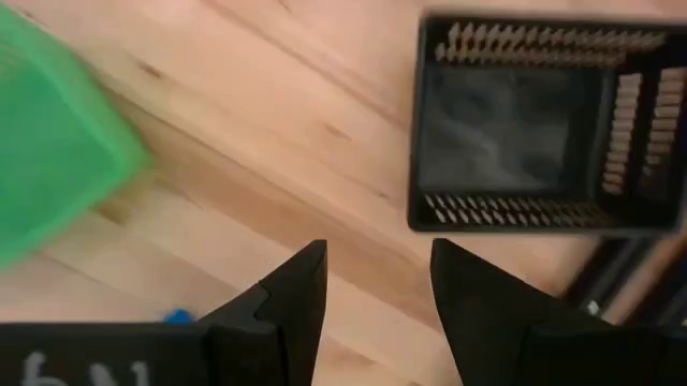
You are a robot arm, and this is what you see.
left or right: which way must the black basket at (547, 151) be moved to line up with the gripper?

left

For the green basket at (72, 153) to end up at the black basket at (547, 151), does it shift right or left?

right

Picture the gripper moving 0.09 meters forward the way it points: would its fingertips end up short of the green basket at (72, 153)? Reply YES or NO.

YES

